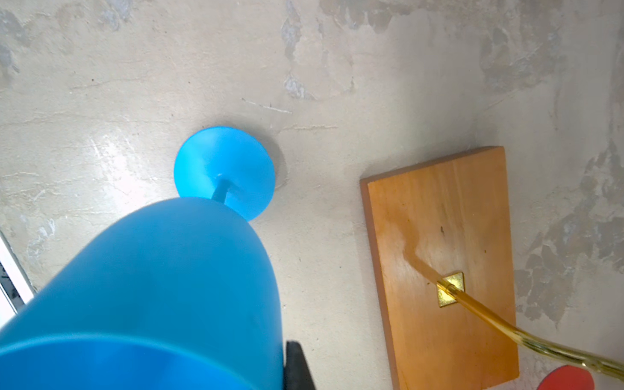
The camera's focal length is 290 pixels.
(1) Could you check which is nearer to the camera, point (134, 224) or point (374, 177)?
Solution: point (134, 224)
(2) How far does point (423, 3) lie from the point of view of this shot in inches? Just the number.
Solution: 9.7
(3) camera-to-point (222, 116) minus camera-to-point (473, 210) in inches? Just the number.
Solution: -1.6
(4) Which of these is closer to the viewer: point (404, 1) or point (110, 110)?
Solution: point (110, 110)
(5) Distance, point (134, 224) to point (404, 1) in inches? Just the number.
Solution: 10.0
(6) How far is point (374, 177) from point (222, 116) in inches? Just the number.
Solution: 5.2
